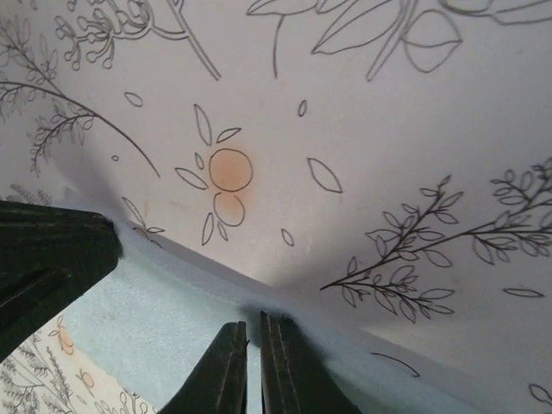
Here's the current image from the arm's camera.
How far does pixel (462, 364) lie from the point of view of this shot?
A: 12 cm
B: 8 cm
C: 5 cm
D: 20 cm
B
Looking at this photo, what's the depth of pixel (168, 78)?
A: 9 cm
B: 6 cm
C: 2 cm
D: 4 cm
A
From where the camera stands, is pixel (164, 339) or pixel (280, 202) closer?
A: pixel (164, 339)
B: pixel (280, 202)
B
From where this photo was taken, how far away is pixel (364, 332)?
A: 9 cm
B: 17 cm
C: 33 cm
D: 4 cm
A
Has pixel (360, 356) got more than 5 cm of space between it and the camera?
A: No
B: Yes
B
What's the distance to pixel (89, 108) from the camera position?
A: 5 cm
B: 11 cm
B
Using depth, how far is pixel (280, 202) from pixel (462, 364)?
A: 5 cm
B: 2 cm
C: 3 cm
A
